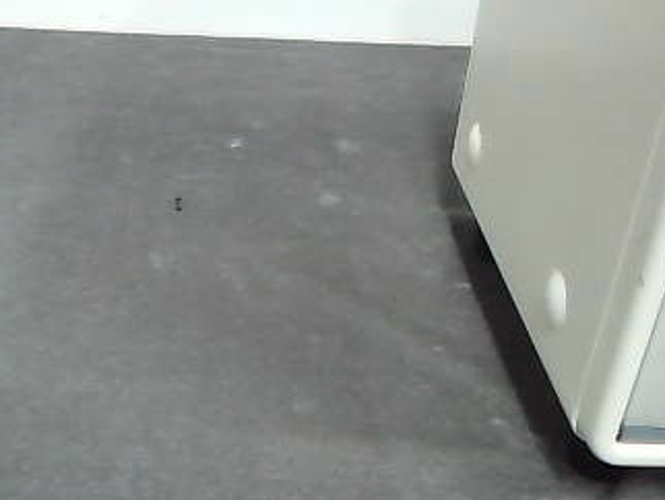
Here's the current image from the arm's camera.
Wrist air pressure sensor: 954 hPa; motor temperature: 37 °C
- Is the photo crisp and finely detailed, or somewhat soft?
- The photo is somewhat soft, with little fine detail.
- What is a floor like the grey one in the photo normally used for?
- Walking and standing things on
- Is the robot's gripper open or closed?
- It can't be told from this photo, because no gripper is in view.
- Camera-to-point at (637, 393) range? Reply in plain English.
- It's about 0.280 m away.
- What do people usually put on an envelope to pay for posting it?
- A postage stamp
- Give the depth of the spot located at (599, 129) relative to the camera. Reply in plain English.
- Somewhere near 0.285 m.
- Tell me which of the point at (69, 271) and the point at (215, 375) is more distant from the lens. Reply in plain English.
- The point at (69, 271) is the more distant one.
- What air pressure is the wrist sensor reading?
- 954 hPa
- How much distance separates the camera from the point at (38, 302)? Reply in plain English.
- Depth: 0.379 m.
